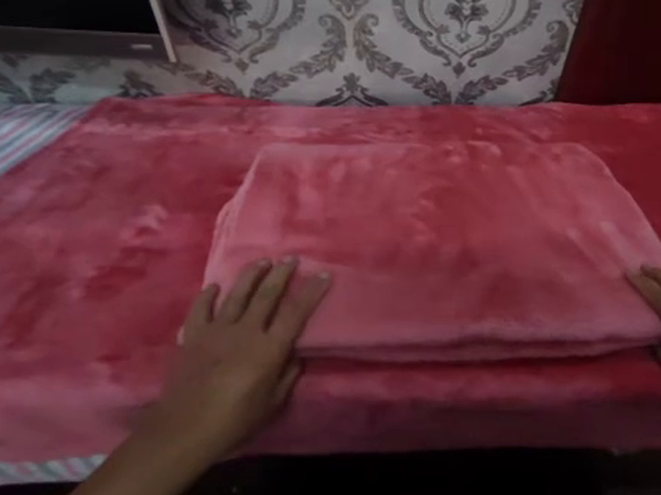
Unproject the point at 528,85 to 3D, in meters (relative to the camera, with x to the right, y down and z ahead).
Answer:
(0.328, -0.341, 0.704)

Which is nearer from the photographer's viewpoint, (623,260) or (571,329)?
(571,329)

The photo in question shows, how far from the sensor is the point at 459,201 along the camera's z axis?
467 mm

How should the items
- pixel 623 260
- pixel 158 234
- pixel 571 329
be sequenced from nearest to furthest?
pixel 571 329 < pixel 623 260 < pixel 158 234

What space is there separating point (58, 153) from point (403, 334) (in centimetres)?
55.5

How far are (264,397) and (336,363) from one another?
0.06 metres

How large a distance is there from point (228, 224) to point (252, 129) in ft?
0.96

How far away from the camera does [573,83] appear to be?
67.4 cm

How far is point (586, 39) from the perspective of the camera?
59.4cm

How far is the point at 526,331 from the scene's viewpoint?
0.38 m

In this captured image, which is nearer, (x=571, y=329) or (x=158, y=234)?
(x=571, y=329)

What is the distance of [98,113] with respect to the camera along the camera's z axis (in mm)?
761

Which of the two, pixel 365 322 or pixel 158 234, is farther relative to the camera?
pixel 158 234

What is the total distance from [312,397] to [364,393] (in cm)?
3.8

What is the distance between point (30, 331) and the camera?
0.48 metres

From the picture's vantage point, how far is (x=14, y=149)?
0.70m

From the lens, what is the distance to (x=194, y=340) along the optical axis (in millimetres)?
395

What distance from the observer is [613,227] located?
43.8 centimetres

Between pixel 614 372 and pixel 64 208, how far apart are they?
574mm

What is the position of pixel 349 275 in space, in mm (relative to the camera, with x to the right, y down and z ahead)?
(18, 27, 419)

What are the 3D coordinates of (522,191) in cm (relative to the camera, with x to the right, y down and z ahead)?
(19.7, -6.9, 47.0)

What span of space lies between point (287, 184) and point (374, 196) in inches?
3.62

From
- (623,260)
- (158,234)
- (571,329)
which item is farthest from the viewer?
(158,234)
